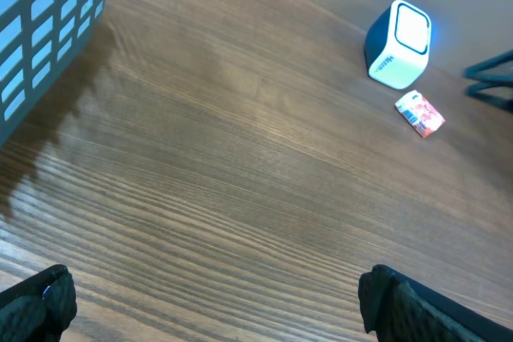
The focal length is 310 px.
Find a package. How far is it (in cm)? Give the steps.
Position in the image: (423, 117)
Opposite edges: (403, 96), (435, 130)
Span in the image = √((435 - 403)² + (130 - 96)²) = 47 px
Actual span ≈ 7.6 cm
Distance from the camera = focal length · actual span / span in the image = 310 · 7.6 / 47 = 50.1 cm
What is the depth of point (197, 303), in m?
0.26
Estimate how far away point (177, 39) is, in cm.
40.5
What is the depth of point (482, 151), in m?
0.57
